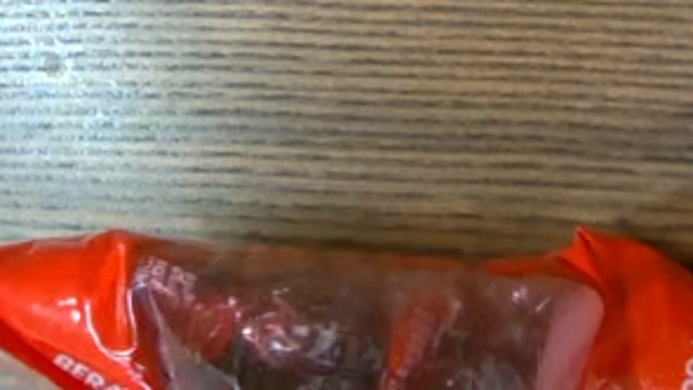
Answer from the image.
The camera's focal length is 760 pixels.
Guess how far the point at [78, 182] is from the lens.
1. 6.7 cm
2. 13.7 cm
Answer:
2
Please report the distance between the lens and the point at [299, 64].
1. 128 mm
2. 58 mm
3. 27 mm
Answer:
1
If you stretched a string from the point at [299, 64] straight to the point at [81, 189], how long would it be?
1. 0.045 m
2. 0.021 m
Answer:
1
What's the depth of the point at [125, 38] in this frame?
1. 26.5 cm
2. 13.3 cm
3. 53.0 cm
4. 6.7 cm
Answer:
2
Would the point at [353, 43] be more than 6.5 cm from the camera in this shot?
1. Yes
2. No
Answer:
1
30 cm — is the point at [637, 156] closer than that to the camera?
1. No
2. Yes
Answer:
2
